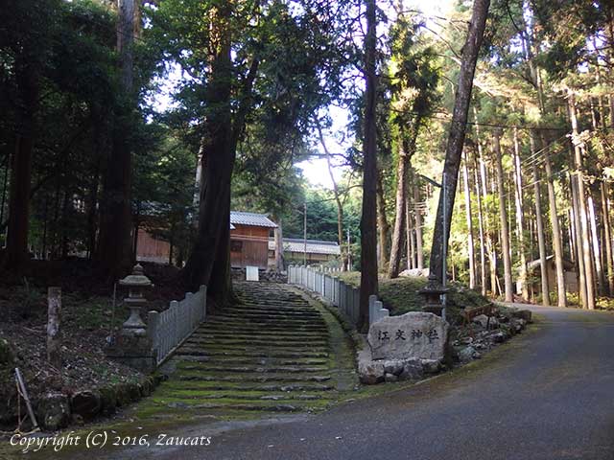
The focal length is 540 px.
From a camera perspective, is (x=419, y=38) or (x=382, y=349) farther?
(x=419, y=38)

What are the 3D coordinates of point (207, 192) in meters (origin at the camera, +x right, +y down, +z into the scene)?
(-3.45, -1.32, 18.61)

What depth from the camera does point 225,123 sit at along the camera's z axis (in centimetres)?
1689

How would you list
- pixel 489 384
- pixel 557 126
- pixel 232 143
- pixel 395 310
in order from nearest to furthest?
pixel 489 384 → pixel 395 310 → pixel 232 143 → pixel 557 126

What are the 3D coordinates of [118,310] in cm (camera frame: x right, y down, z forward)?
(-475, 202, 1350)

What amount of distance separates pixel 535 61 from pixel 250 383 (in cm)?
1353

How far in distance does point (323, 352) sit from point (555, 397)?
6932mm

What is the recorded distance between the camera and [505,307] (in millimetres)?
17594

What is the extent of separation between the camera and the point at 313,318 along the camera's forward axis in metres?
18.0

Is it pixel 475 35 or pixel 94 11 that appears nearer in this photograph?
pixel 475 35

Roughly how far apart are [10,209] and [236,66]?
782 centimetres

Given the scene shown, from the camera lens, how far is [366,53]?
14.1m

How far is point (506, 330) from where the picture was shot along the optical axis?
12805 millimetres

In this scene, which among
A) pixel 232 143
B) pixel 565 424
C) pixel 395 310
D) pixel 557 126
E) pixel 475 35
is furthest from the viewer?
pixel 557 126

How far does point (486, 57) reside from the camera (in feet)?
53.2

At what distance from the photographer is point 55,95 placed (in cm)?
1556

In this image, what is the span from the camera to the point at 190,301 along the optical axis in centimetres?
1438

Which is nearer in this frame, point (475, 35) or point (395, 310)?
point (475, 35)

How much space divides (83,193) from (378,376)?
12.6 meters

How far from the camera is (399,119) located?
18562 mm

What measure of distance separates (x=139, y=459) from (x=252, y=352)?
7761 mm

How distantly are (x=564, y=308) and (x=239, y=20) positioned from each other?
765 inches

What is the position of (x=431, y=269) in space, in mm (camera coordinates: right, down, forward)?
(2674, 857, 11523)
